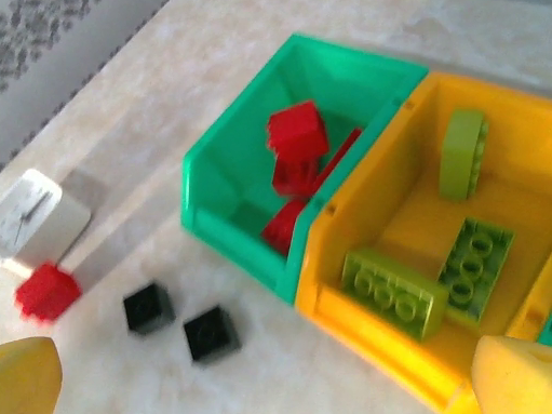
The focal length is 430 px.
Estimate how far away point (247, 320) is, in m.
0.321
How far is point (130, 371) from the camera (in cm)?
33.2
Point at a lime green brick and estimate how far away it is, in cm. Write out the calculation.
Position in the image: (398, 293)
Edge pixels: (344, 260), (441, 320)
Apparent span = sqrt((441 - 344)^2 + (320 - 260)^2) = 114 px
Physical span ≈ 6.8 cm
Depth = focal length * physical span / apparent span = 430 * 6.8 / 114 = 25.6 cm
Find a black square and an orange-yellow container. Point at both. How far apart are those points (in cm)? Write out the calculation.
Black square: at (211, 333), depth ≈ 30.1 cm
Orange-yellow container: at (543, 183), depth ≈ 28.6 cm
Difference in the image plane ≈ 25.1 cm
Depth difference = 30.1 - 28.6 = 1.5 cm
Distance = sqrt(difference in the image plane^2 + depth difference^2) = sqrt(25.1^2 + 1.5^2) = 25.1 cm
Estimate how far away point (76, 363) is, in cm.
35.1
